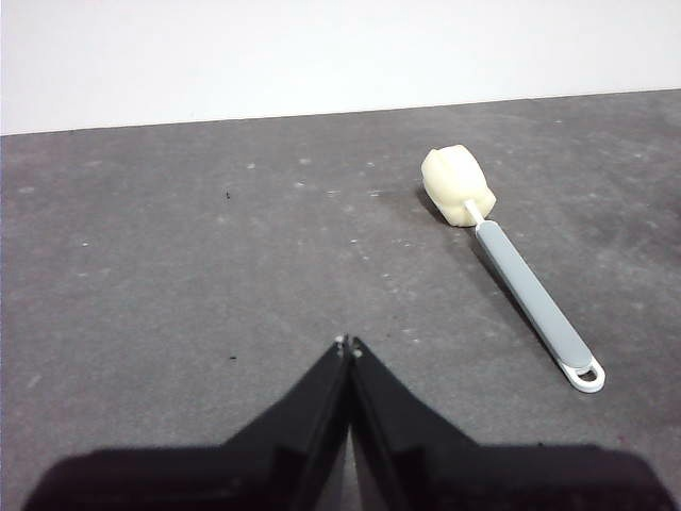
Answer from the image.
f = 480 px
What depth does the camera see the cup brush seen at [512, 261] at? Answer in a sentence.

The estimated depth of the cup brush seen at [512, 261] from the camera is 355 mm.

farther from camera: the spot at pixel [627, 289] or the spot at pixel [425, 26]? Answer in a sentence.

For the spot at pixel [627, 289] versus the spot at pixel [425, 26], the deeper object is the spot at pixel [425, 26].

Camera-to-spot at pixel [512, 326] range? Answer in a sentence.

From the viewpoint of this photo, the spot at pixel [512, 326] is 329 mm away.

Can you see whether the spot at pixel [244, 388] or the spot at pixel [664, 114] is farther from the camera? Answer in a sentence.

In this photo, of the spot at pixel [244, 388] and the spot at pixel [664, 114], the more distant one is the spot at pixel [664, 114].

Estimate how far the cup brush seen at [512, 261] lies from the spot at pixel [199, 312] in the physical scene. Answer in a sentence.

Measured point to point, the spot at pixel [199, 312] and the cup brush seen at [512, 261] are 229 mm apart.

